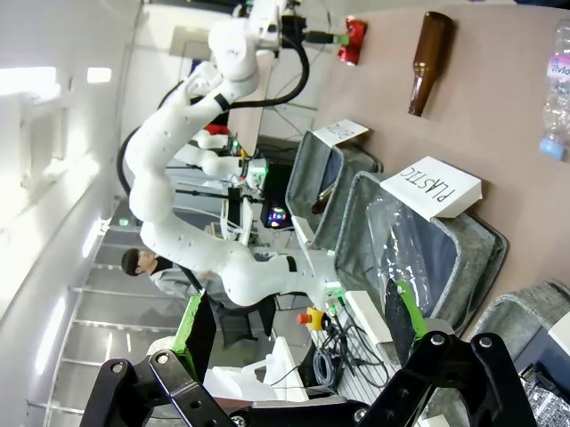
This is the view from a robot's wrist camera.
Input: camera to the point at 451,185 distance pls
Output: approximately 40 cm
Input: camera to the point at 13,221 distance pls
Output: approximately 182 cm
Input: camera to the point at 207,106 distance pls
Output: approximately 75 cm
Input: camera to the point at 24,76 distance pls
Output: approximately 171 cm
Input: camera to the point at 411,87 distance pls
Output: approximately 56 cm
Input: camera to the point at 106,30 distance pls
Output: approximately 329 cm
Input: The point at 411,87 and the point at 13,221: distance?
Output: approximately 261 cm
Input: How far does the point at 140,328 lie from the point of view of this shot?
Output: approximately 302 cm
